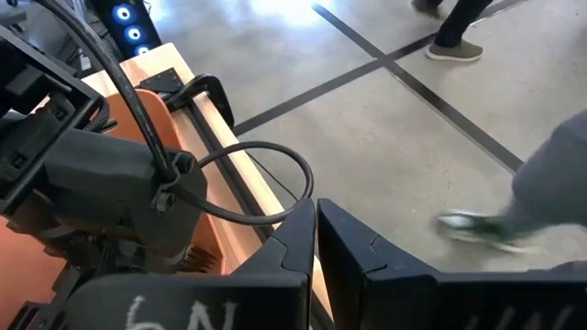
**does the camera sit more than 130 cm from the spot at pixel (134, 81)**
No.

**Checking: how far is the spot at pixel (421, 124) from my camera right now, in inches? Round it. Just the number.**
59

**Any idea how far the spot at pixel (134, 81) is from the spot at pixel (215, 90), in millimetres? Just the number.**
166

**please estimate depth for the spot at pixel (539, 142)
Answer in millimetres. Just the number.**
1376

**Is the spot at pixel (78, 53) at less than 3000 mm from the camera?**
Yes.

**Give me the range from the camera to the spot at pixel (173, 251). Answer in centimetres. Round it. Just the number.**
18

